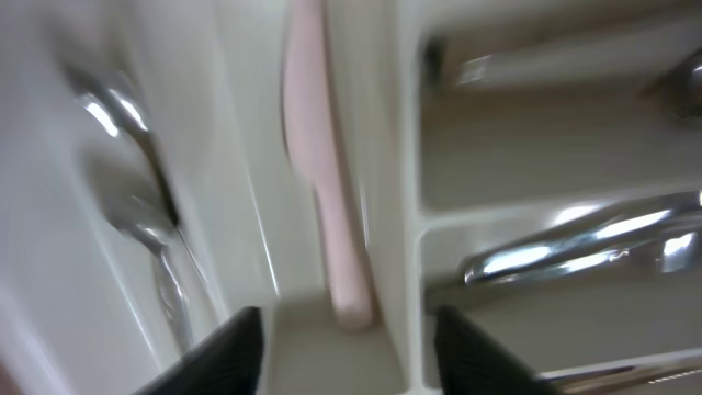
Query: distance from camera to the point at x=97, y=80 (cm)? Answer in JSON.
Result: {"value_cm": 15.1}
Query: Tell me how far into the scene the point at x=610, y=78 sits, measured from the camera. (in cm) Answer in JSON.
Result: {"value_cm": 16.3}
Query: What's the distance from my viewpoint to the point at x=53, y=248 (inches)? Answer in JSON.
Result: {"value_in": 6.9}
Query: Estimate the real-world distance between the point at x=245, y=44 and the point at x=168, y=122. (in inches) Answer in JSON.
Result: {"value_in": 2.0}
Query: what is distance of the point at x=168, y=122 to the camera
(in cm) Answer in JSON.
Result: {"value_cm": 16.0}
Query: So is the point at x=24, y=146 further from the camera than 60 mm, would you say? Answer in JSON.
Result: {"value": true}
